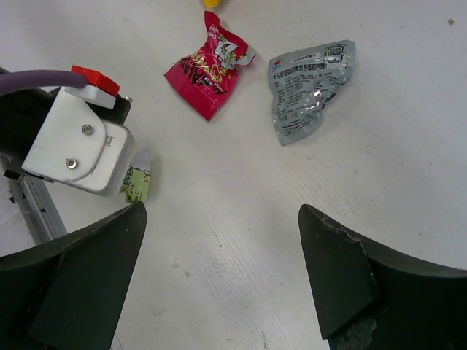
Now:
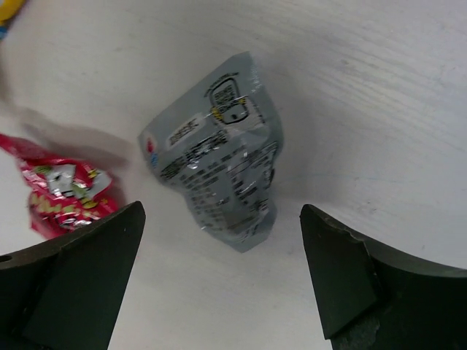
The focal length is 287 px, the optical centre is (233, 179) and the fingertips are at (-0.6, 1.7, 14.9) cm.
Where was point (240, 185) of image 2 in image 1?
[318, 88]
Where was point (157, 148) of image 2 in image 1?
[283, 62]
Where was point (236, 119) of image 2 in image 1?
[334, 61]
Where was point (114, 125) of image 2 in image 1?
[262, 49]
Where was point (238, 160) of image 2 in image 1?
[324, 77]
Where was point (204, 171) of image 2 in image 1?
[304, 76]
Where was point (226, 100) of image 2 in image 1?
[335, 51]
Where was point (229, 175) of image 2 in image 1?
[315, 82]
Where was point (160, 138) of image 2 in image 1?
[288, 58]
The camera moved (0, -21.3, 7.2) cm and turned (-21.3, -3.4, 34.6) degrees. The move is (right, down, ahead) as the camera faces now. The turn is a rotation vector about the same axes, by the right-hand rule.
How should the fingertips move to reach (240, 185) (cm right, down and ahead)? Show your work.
Match in image 1: (318, 88)
Lens distortion: small
Without the rotation = (318, 88) rotated by (21.3, 3.4, -34.6) degrees = (237, -100)
Shift in y = -100 - 185 = -285 px
Pixels from centre = -100 - 179 = -279 px
Depth = (focal length × move down - pixels from centre × move ahead) / shift = (287 × (-21.3) - (-279) × 7.2) / (-285) = (-6113.1 - (-2008.8)) / (-285) = -4104.3 / (-285) = 14.4 cm
Right of the camera = (x - centre x) × depth / focal length = (240 - 233) × 14.4 / 287 = 0.4 cm
Down from the camera = (y - centre y) × depth / focal length = (185 - 179) × 14.4 / 287 = 0.3 cm
From the fingertips = (right, down, depth) - fingertips = (0.4, 0.3, 14.4) - (-0.6, 1.7, 14.9) = (1.0, -1.4, -0.5) cm
Would closing now pinch that exact spot? maybe
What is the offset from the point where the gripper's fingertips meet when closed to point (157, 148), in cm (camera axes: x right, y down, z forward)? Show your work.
Match in image 1: (283, 62)
Lens distortion: small
Without the rotation = (283, 62) rotated by (21.3, 3.4, -34.6) degrees = (181, -105)
Shift in y = -105 - 148 = -253 px
Pixels from centre = -105 - 179 = -284 px
Depth = (focal length × move down - pixels from centre × move ahead) / shift = (287 × (-21.3) - (-284) × 7.2) / (-253) = (-6113.1 - (-2044.8)) / (-253) = -4068.3 / (-253) = 16.1 cm
Right of the camera = (x - centre x) × depth / focal length = (157 - 233) × 16.1 / 287 = -4.3 cm
Down from the camera = (y - centre y) × depth / focal length = (148 - 179) × 16.1 / 287 = -1.7 cm
From the fingertips = (right, down, depth) - fingertips = (-4.3, -1.7, 16.1) - (-0.6, 1.7, 14.9) = (-3.7, -3.4, 1.2) cm
Would closing now pinch that exact spot? no
